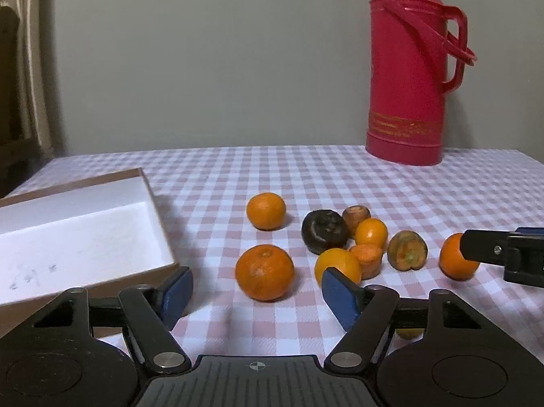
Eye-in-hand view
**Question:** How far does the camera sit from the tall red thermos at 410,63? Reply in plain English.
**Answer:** The tall red thermos at 410,63 lies at roughly 40.3 cm from the camera.

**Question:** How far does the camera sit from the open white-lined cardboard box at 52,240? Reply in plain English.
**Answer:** The open white-lined cardboard box at 52,240 lies at roughly 27.4 cm from the camera.

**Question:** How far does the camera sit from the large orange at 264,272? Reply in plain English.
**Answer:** The large orange at 264,272 lies at roughly 19.7 cm from the camera.

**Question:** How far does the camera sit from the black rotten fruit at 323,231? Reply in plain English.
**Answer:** The black rotten fruit at 323,231 lies at roughly 25.2 cm from the camera.

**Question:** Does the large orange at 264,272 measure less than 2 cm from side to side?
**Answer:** no

